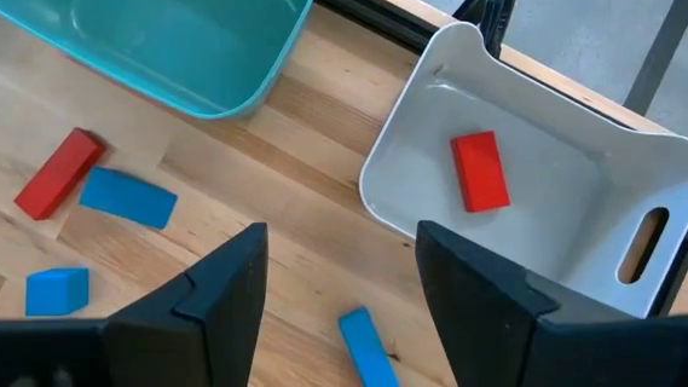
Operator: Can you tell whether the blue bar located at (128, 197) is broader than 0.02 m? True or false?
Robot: True
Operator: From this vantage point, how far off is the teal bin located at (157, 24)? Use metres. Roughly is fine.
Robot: ~0.33 m
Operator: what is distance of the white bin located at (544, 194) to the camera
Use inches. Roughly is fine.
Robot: ~13 in
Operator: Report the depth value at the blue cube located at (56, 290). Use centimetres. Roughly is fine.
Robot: ~29 cm
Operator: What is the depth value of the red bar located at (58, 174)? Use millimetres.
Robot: ~304 mm
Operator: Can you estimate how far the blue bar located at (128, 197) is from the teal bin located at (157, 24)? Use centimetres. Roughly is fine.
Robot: ~15 cm
